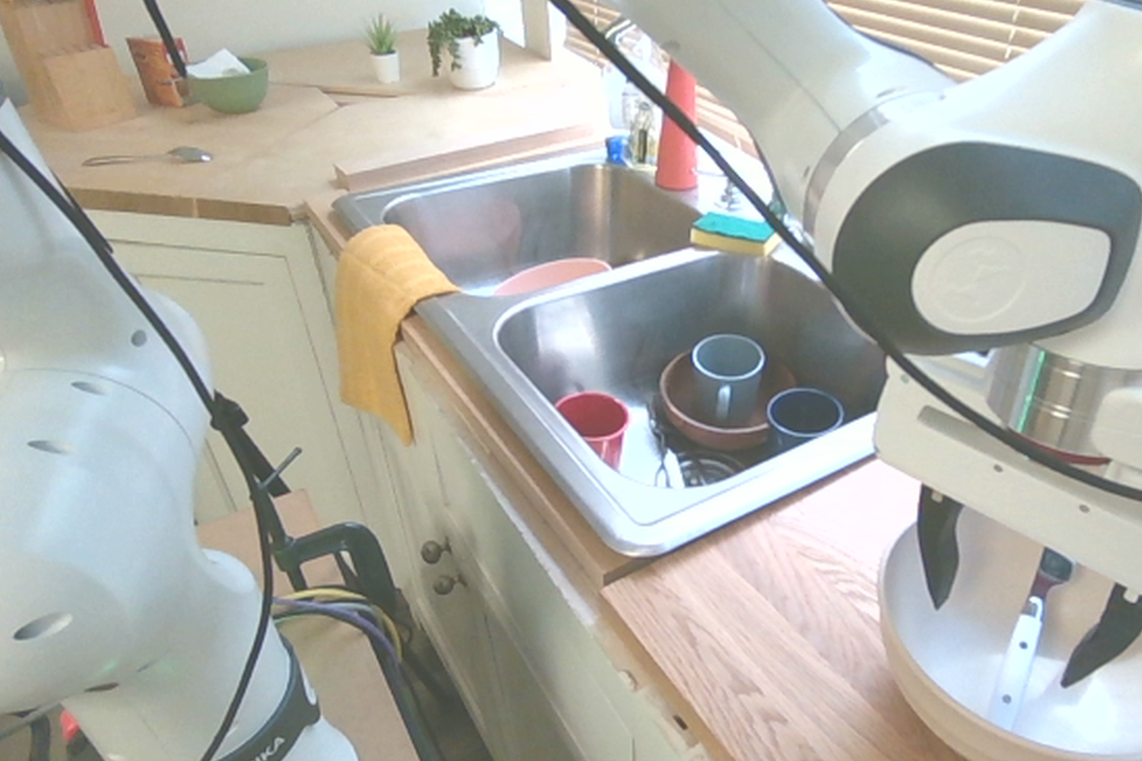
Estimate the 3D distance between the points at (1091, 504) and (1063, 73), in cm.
20.4
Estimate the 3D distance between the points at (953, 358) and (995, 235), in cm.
15.7
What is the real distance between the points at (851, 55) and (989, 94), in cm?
9.5
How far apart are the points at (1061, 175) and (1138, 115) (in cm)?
3.5
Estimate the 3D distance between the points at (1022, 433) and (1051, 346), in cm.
5.7
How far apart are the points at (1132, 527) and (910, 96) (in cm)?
22.3
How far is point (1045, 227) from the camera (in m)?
0.278
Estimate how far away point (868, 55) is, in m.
0.364
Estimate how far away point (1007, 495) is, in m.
0.423
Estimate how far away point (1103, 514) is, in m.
0.387
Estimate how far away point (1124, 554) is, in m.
0.387
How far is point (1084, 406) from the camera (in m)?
0.345
